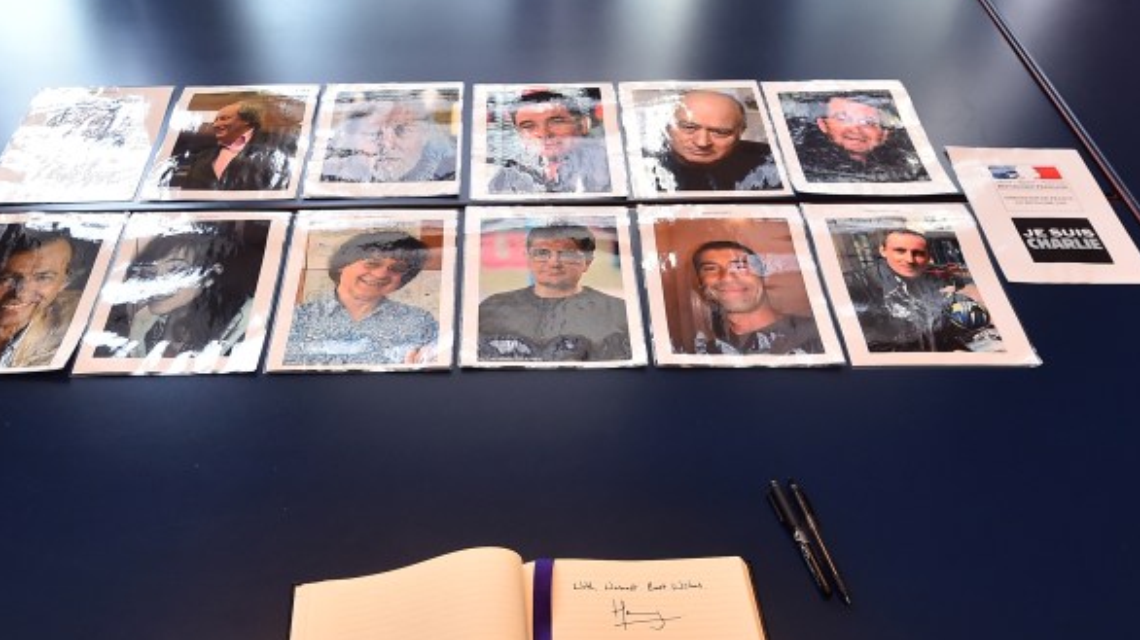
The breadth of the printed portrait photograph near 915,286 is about 7.7 inches.
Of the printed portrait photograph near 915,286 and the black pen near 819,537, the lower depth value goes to the black pen.
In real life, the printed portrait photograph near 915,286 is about 11.6 inches long.
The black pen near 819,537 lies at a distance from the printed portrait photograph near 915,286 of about 14.5 inches.
